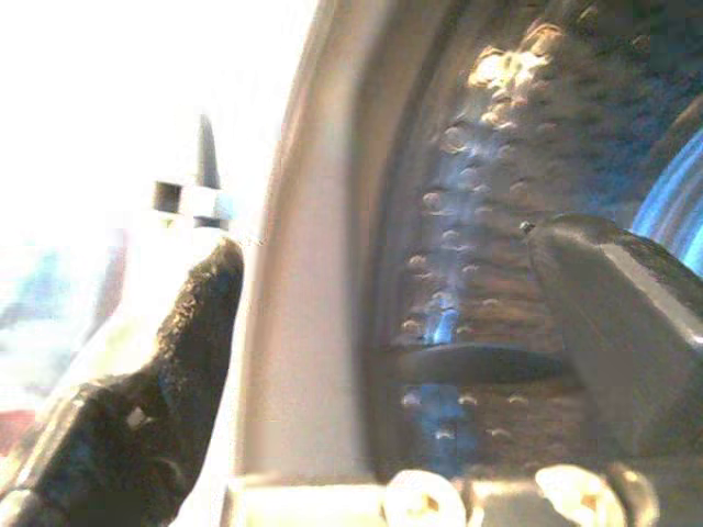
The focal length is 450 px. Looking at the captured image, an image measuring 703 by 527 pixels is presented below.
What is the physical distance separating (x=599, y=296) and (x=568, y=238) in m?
0.01

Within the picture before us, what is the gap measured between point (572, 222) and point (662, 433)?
39mm

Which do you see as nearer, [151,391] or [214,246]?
[151,391]

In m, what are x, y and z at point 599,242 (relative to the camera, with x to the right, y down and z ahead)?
(0.043, -0.003, 0.077)

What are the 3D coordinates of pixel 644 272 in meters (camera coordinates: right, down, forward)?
(0.044, 0.002, 0.067)

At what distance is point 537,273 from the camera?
0.10 meters

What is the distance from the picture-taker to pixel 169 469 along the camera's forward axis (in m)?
0.06

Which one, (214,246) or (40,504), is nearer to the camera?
(40,504)

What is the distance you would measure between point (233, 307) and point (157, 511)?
33 millimetres

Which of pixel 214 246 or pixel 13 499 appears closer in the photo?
pixel 13 499

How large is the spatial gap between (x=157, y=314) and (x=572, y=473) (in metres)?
0.06

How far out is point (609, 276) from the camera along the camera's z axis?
73 millimetres

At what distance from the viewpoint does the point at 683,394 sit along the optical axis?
63 millimetres

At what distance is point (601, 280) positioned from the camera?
0.247ft

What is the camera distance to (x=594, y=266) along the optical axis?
77mm

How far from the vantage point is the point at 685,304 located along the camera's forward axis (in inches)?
2.44

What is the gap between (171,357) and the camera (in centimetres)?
6.1

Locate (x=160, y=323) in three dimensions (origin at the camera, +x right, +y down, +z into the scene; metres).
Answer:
(-0.027, 0.009, 0.062)

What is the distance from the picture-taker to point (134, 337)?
0.06 metres
